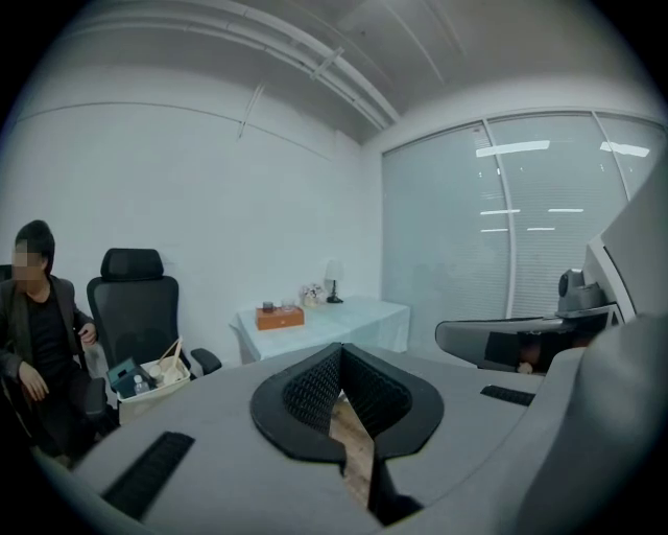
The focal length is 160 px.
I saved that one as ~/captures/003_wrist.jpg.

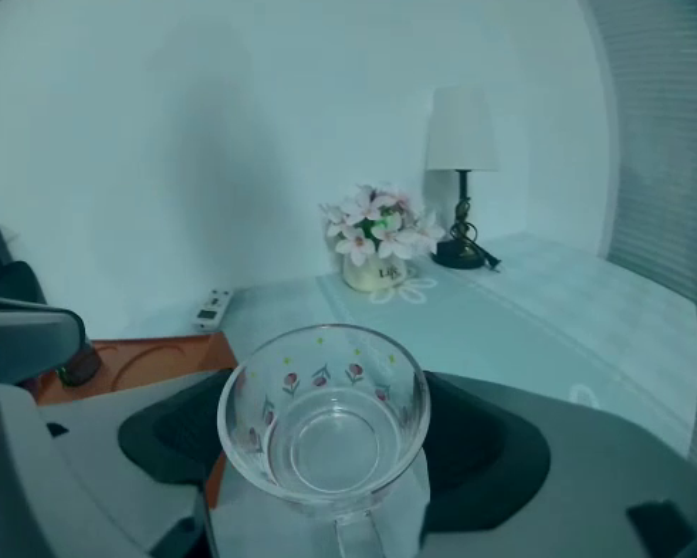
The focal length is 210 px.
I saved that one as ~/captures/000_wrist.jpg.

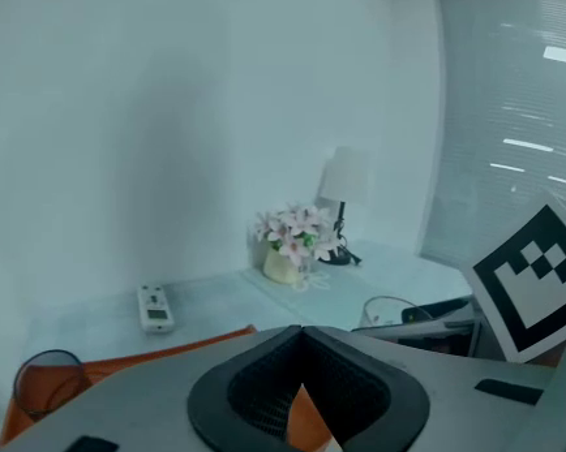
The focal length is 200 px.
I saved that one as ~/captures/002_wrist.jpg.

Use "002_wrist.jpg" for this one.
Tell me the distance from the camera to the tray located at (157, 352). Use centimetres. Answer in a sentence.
The z-distance from the camera to the tray located at (157, 352) is 15.2 cm.

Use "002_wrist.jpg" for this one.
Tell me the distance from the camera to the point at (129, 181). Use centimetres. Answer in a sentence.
The depth of the point at (129, 181) is 30.0 cm.

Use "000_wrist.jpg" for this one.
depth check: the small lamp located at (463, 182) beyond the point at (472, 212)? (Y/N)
N

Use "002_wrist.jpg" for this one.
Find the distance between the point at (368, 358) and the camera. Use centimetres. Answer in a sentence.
The point at (368, 358) appears at a camera distance of 6.5 cm.

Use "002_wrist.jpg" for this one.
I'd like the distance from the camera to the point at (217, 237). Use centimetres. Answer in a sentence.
The point at (217, 237) appears at a camera distance of 44.3 cm.

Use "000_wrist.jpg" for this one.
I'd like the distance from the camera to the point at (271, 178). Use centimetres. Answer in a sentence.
The distance from the camera to the point at (271, 178) is 37.4 cm.

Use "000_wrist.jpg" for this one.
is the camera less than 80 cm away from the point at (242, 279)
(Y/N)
Y

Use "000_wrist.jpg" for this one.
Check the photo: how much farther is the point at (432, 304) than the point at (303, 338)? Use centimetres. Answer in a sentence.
Taking the point at (303, 338) as the reference, the point at (432, 304) is farther away by 24.3 cm.

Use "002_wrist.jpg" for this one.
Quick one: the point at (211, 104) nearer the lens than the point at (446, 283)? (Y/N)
Y

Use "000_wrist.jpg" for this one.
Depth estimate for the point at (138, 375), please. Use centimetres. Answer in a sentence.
The point at (138, 375) sits 13.5 cm from the camera.

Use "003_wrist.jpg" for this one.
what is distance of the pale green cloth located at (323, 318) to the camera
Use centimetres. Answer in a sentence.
Along the camera's viewing axis, the pale green cloth located at (323, 318) is 95.8 cm out.

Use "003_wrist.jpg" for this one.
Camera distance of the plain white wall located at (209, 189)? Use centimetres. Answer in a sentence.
The camera sees the plain white wall located at (209, 189) at a depth of 77.0 cm.

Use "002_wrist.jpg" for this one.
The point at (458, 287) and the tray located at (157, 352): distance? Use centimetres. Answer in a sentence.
The distance from the point at (458, 287) to the tray located at (157, 352) is 78.7 cm.

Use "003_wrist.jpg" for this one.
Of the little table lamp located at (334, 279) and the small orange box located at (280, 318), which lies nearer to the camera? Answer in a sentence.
Looking at the little table lamp located at (334, 279) and the small orange box located at (280, 318), what sits nearer the lens is the small orange box.

